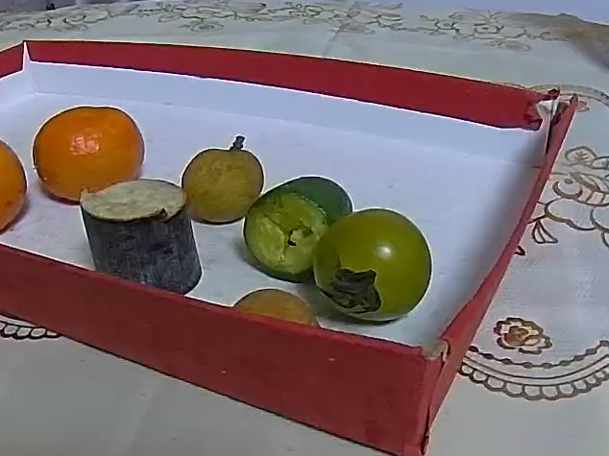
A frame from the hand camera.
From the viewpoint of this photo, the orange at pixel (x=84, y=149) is 270 mm away.
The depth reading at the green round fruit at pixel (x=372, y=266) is 198 mm.
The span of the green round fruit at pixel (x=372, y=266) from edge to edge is 33 mm.
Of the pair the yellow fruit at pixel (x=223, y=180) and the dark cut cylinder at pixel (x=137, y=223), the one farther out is the yellow fruit.
